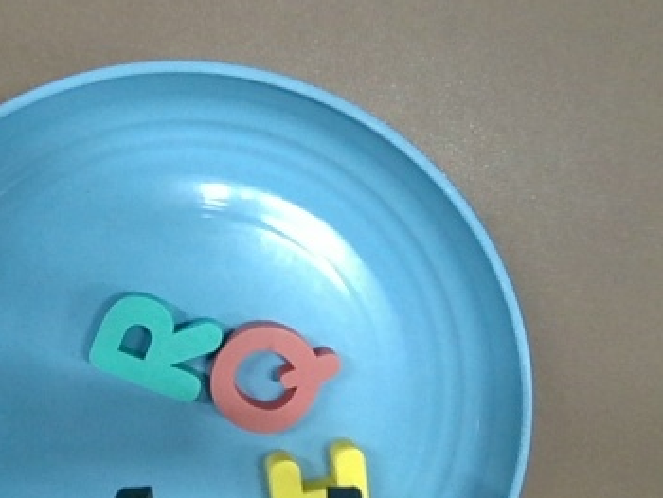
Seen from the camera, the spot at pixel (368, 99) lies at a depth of 22.1 centimeters.
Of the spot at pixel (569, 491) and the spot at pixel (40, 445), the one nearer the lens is the spot at pixel (40, 445).
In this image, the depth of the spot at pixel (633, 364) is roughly 24.5 centimeters.
